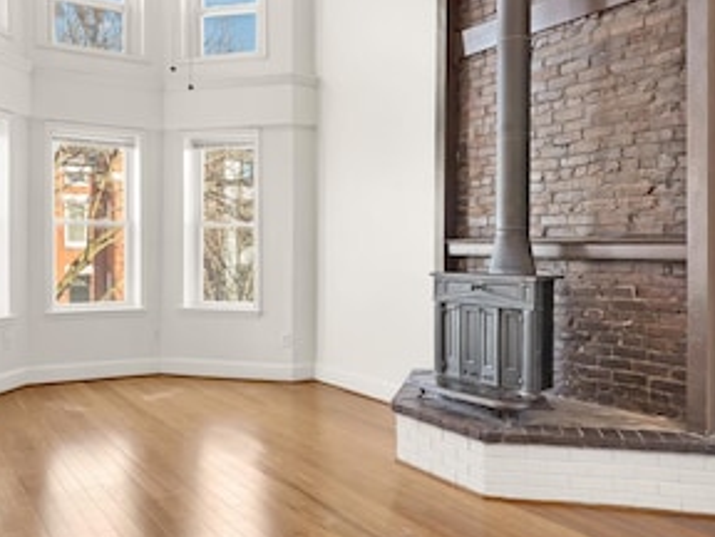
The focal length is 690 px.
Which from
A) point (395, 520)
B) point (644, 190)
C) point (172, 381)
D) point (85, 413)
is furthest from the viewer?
point (172, 381)

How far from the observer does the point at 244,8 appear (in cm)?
626

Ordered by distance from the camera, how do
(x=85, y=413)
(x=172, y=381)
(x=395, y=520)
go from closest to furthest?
(x=395, y=520) → (x=85, y=413) → (x=172, y=381)

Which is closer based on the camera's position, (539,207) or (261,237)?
(539,207)

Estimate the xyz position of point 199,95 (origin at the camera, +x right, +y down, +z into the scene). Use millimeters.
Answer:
(-1470, -1599, 6265)

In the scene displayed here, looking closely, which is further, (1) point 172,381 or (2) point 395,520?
(1) point 172,381

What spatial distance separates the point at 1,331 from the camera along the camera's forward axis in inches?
217

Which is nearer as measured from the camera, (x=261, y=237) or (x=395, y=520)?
(x=395, y=520)

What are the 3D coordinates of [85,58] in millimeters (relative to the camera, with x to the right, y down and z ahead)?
(-2437, -1875, 5985)

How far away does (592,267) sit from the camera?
13.5 ft

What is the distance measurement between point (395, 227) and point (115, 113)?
9.14 feet

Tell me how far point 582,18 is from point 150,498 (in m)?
3.60

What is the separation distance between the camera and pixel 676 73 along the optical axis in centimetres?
367

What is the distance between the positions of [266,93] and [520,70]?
277 centimetres

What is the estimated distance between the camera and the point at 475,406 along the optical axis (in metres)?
3.94

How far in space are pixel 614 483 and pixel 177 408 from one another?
122 inches

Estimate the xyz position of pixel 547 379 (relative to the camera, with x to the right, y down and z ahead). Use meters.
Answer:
(1.02, 0.60, 3.85)

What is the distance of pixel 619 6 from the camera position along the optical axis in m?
3.94

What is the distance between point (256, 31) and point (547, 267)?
11.7ft

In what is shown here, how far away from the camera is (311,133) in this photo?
623cm

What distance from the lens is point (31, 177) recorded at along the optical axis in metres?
5.79

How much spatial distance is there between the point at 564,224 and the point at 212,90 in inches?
139

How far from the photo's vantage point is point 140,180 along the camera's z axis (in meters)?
6.29
